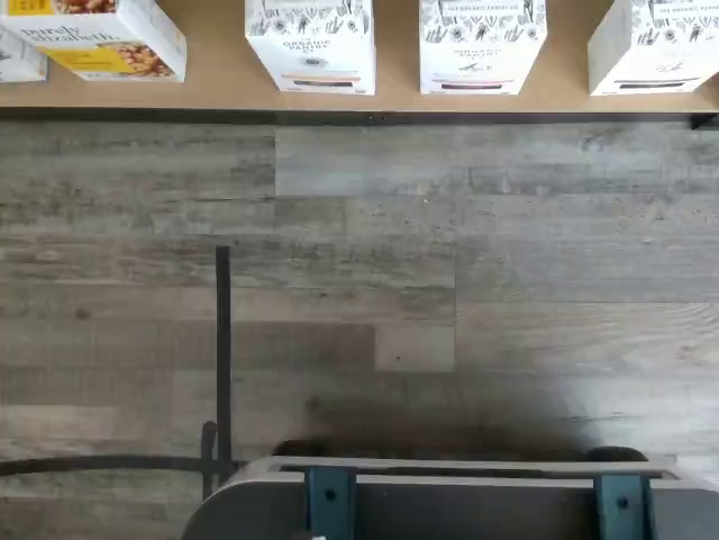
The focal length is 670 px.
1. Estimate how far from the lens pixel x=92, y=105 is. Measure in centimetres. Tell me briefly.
Pixel x=92, y=105 has a depth from the camera of 87.5 centimetres.
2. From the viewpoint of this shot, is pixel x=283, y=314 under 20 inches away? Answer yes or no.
no
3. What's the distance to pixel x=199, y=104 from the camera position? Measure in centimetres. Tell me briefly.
Pixel x=199, y=104 has a depth from the camera of 86.4 centimetres.
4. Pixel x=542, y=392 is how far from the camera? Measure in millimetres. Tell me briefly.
In camera coordinates, pixel x=542, y=392 has a depth of 888 millimetres.
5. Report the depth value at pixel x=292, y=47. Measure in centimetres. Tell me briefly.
Seen from the camera, pixel x=292, y=47 lies at a depth of 70.1 centimetres.
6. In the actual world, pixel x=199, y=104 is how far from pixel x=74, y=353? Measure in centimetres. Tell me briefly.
Pixel x=199, y=104 and pixel x=74, y=353 sit about 38.5 centimetres from each other.
